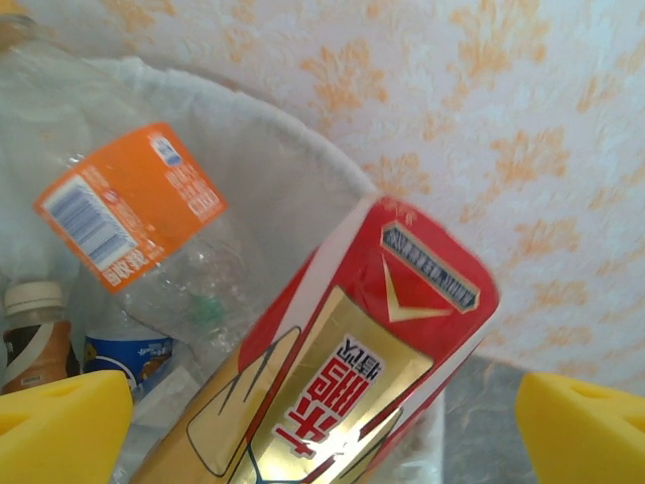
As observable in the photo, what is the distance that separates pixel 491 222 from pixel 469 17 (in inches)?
6.83

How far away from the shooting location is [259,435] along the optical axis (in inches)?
4.71

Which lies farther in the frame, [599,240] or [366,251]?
[599,240]

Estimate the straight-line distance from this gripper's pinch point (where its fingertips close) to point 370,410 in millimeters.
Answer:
37

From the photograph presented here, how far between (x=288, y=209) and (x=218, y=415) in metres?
0.161

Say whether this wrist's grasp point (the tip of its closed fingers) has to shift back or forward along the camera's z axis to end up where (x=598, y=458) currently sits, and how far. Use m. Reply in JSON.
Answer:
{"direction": "back", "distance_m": 0.025}

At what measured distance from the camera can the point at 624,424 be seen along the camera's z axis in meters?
0.067

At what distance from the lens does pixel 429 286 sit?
120 millimetres

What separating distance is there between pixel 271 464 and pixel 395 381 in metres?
0.046

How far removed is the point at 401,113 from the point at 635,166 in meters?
0.164

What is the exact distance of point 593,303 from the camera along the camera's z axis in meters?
0.399

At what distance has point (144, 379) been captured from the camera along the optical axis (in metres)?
0.279

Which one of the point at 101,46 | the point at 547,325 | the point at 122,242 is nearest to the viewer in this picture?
the point at 122,242

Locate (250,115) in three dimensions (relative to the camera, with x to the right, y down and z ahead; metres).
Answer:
(-0.039, -0.075, 0.231)

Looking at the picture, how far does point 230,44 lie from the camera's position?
25.4cm

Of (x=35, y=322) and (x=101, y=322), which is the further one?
(x=101, y=322)

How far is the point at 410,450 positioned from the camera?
150mm

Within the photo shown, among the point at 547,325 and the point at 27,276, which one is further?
the point at 547,325

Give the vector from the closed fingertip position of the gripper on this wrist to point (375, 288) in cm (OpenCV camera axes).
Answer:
(1.6, -2.1, 2.5)

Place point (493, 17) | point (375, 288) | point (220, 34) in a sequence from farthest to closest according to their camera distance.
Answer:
point (220, 34), point (493, 17), point (375, 288)

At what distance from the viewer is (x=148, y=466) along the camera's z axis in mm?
126

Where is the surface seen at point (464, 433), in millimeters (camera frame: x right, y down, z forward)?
(171, 222, 459)

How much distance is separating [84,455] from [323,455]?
0.231 feet

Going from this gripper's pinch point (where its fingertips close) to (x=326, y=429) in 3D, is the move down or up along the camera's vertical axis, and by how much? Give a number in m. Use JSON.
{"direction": "down", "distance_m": 0.023}

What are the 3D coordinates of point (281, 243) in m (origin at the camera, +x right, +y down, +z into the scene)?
(-0.025, 0.000, 0.278)

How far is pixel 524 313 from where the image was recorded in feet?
1.428

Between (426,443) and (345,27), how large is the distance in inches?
8.69
